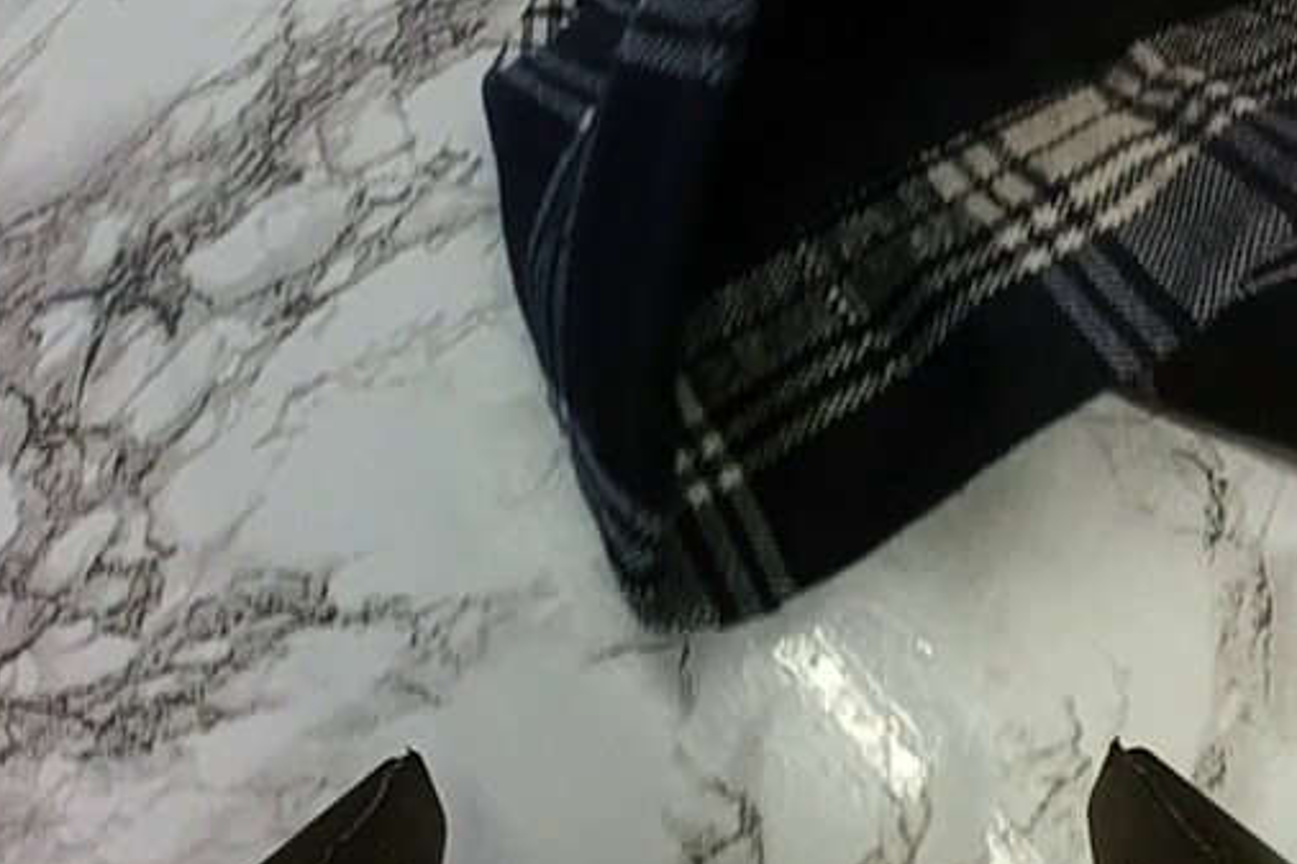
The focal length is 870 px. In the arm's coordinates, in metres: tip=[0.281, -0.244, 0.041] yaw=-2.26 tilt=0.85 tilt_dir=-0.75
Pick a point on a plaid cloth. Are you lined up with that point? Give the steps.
Plaid cloth: pixel (1134, 167)
Where the gripper would land if it went straight down: (755, 792)
Offset right in the picture ≈ 0.049 m
Offset up in the picture ≈ 0.076 m
Picture right, in the arm's axes = (cos(yaw), sin(yaw)) = (cos(-2.26), sin(-2.26)) = (-0.636, -0.772)
Picture up, in the arm's axes = (-sin(yaw), cos(yaw)) = (0.772, -0.636)
Move = offset right × picture right + offset up × picture up = 0.049 × (-0.636, -0.772) + 0.076 × (0.772, -0.636) = (0.028, -0.086) m
Goal = tip + move = (0.281, -0.244) + (0.028, -0.086) = (0.309, -0.330) m
Length of the move = √(0.028² + (-0.086)²) = 0.090 m
Lined up (within 0.02 m)? 0.090 ≥ 0.02, so no
